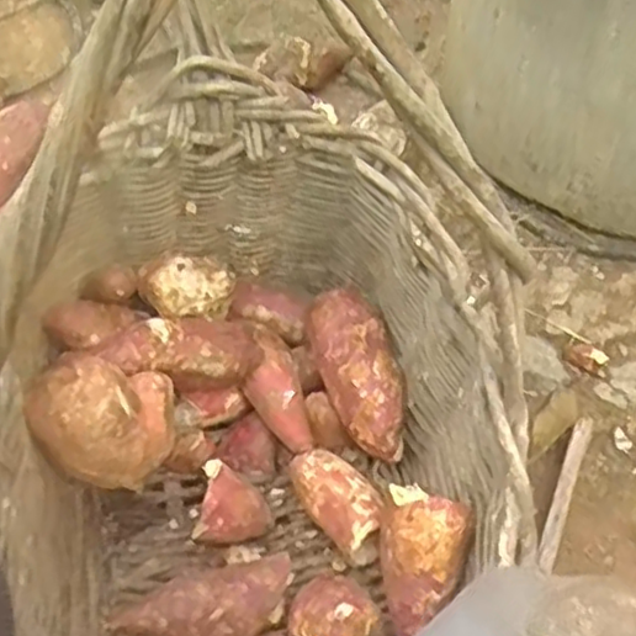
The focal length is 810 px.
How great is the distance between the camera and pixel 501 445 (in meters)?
0.535

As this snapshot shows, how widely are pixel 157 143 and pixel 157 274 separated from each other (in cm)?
11.6

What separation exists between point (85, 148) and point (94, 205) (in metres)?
0.301

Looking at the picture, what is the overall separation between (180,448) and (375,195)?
26.6 centimetres

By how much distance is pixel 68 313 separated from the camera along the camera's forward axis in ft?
2.209

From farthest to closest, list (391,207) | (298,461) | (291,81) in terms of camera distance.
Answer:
1. (291,81)
2. (298,461)
3. (391,207)

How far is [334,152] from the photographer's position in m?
0.610

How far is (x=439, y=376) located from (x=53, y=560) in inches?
13.12

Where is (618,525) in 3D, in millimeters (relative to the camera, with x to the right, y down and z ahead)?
(259, 179, 709)

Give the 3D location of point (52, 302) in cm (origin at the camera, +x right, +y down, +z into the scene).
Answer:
(-22.4, -1.3, 67.4)

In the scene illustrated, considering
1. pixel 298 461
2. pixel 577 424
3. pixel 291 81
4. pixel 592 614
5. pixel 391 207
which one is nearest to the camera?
pixel 592 614

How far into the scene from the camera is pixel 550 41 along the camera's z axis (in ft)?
2.420

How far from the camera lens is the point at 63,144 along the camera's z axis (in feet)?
1.064

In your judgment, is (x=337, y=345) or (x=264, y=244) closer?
(x=337, y=345)

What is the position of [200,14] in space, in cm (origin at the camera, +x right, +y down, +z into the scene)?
(-8.1, -20.8, 55.6)

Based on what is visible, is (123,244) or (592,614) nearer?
(592,614)

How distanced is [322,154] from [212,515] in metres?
0.294

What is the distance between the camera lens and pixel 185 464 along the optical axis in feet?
2.270

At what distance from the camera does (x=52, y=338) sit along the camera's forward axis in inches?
26.88

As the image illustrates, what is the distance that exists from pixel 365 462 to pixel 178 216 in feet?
0.889

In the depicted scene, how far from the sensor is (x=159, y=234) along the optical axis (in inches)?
27.56

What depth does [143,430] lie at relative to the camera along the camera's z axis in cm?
60.1

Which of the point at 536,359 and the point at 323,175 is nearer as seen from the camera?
the point at 323,175
